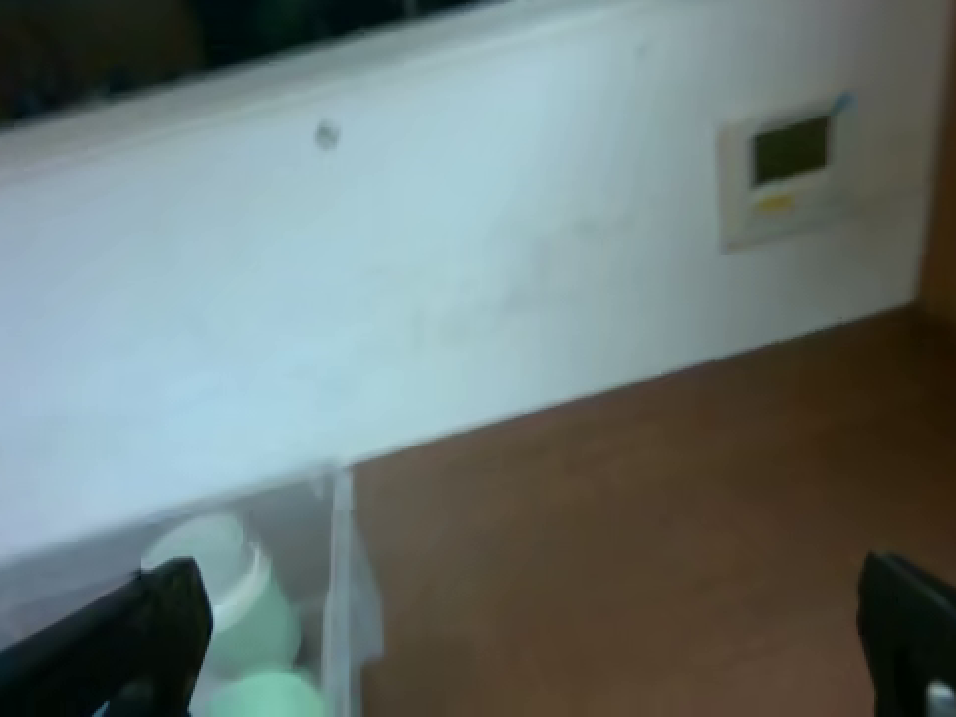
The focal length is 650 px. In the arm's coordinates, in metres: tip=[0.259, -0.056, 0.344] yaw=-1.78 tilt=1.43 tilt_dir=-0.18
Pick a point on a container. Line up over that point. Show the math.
Container: at (343, 578)
Spot straight below the gripper: below the image
Error right in the image ≈ -0.156 m
Error up in the image ≈ 0.198 m
Image right, in the arm's axes = (cos(yaw), sin(yaw)) = (cos(-1.78), sin(-1.78)) = (-0.208, -0.978)
Image up, in the arm's axes = (-sin(yaw), cos(yaw)) = (0.978, -0.208)
Move = error right · image right + error up · image up = -0.156 · (-0.208, -0.978) + 0.198 · (0.978, -0.208) = (0.226, 0.111) m
Target = tip + move = (0.259, -0.056) + (0.226, 0.111) = (0.485, 0.055) m
Distance to move = √(0.226² + 0.111²) = 0.252 m
Already lined up (within 0.02 m)? 0.252 ≥ 0.02, so no
